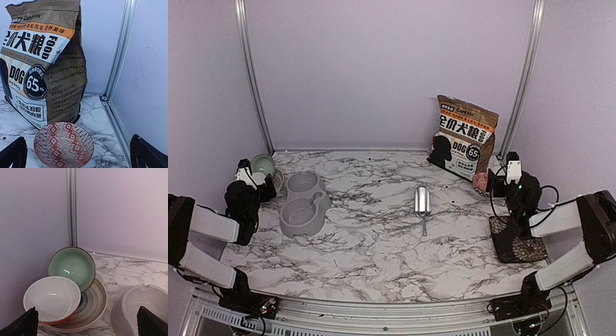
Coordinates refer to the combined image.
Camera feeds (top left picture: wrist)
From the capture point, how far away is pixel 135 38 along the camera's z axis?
1.237 ft

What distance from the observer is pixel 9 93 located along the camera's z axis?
26.0 cm

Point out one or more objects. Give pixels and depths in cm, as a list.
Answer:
- red-patterned small bowl (63,145): 25.3 cm

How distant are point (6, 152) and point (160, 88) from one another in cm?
32.1

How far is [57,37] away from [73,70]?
9.3cm

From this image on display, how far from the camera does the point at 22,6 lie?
236 millimetres

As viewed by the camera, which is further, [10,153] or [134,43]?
[134,43]

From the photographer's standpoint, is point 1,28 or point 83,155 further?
point 1,28

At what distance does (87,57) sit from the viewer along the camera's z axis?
0.466m

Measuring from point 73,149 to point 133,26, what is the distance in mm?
442

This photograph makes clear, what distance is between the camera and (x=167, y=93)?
24.0 centimetres

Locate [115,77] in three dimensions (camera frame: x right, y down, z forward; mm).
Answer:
(131, -28, 495)

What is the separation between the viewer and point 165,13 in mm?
234

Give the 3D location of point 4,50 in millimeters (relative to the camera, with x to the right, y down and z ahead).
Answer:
(-196, -84, 246)

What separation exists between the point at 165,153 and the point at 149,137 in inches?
2.80

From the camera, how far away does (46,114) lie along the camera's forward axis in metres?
0.241

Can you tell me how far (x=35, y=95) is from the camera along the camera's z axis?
0.700 ft

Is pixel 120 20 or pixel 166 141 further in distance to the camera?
pixel 120 20
